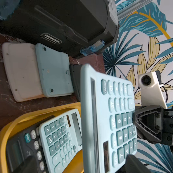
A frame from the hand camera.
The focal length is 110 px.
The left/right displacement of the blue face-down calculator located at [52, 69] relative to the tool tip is 0.069 metres to the left.
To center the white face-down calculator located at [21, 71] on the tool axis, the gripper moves 0.126 metres to the left and 0.029 metres up.
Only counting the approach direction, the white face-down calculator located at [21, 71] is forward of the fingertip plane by 0.169 metres.
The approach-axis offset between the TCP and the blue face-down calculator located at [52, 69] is 0.210 metres.
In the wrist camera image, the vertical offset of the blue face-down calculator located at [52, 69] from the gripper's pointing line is 0.023 metres up.
